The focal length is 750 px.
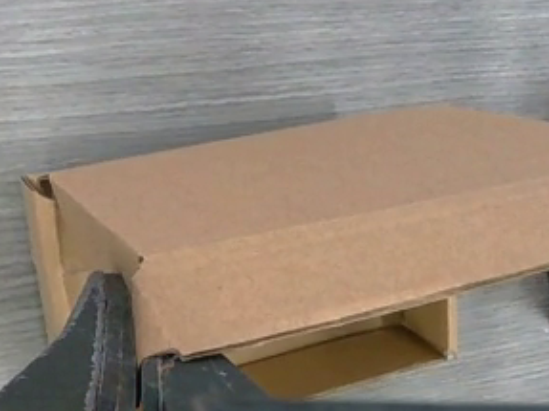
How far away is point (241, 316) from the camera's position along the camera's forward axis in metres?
0.108

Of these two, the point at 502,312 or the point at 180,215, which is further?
the point at 502,312

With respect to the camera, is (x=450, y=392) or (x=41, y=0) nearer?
(x=41, y=0)

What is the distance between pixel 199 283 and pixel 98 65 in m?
0.157

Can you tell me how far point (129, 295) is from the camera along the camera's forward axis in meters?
0.128

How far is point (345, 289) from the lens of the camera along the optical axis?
0.112 m

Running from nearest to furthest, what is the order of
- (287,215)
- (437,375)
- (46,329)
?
(287,215) → (46,329) → (437,375)

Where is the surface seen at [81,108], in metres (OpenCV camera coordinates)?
(-0.065, -0.033, 0.246)

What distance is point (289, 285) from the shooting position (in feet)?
0.369

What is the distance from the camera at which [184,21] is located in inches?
10.36

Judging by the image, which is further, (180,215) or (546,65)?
(546,65)

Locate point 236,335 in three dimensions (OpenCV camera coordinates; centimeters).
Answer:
(-0.5, 1.8, 10.5)

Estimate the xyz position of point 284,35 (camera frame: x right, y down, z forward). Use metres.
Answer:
(0.003, -0.062, 0.279)

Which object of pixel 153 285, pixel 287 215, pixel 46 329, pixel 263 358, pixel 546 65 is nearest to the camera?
pixel 153 285

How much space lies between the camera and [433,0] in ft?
1.002

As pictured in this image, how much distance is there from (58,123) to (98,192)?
7.6 centimetres

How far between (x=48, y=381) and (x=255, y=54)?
7.86 inches

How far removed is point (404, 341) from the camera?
0.261m

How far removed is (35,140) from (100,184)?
0.064m

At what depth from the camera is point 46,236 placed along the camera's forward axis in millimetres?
203

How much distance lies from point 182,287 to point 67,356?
0.82 inches

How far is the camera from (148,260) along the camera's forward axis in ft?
0.385

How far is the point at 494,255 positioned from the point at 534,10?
0.230 m
